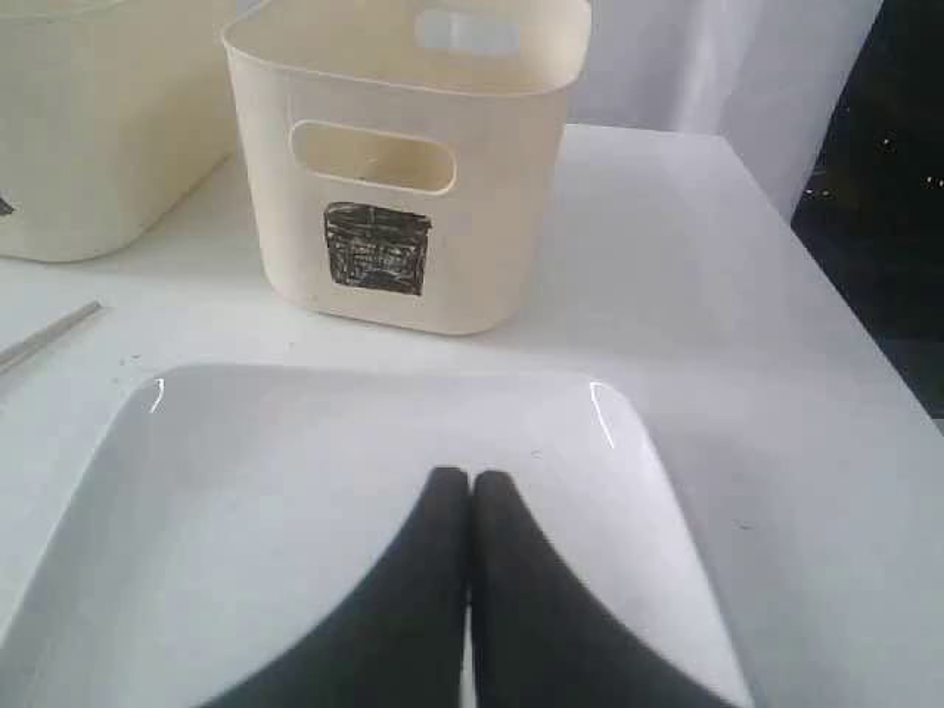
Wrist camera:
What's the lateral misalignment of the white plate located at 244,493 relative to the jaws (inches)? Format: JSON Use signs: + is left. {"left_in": 4}
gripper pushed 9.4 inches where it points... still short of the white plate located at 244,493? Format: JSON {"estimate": false}
